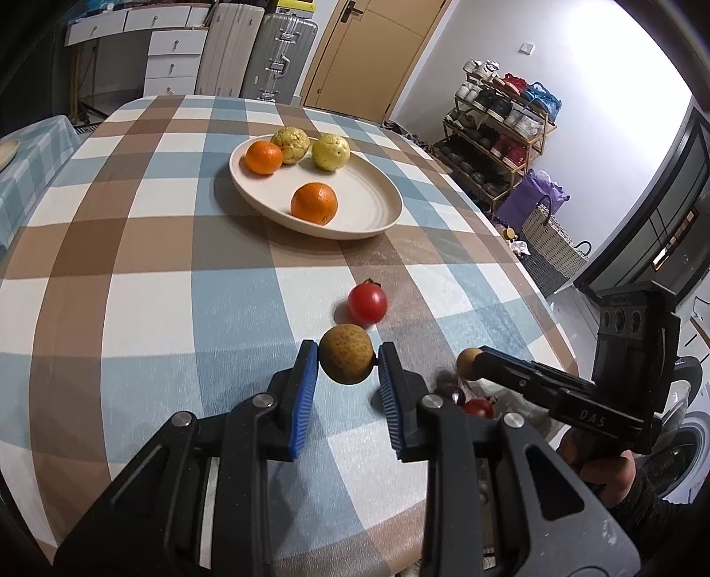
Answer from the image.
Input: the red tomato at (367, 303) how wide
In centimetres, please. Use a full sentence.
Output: The span of the red tomato at (367, 303) from edge to edge is 3 cm.
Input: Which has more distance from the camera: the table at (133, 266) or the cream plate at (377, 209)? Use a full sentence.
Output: Of the cream plate at (377, 209) and the table at (133, 266), the more remote from the camera is the cream plate.
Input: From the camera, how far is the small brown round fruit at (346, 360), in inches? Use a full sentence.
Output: Measured from the camera, the small brown round fruit at (346, 360) is 5 in away.
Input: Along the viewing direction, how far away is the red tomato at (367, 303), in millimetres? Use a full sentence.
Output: The estimated depth of the red tomato at (367, 303) from the camera is 191 mm.
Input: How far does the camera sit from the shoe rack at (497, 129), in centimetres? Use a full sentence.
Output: Seen from the camera, the shoe rack at (497, 129) lies at a depth of 143 cm.
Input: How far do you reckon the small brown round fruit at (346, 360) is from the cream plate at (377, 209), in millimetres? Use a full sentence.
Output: The distance from the small brown round fruit at (346, 360) to the cream plate at (377, 209) is 238 mm.
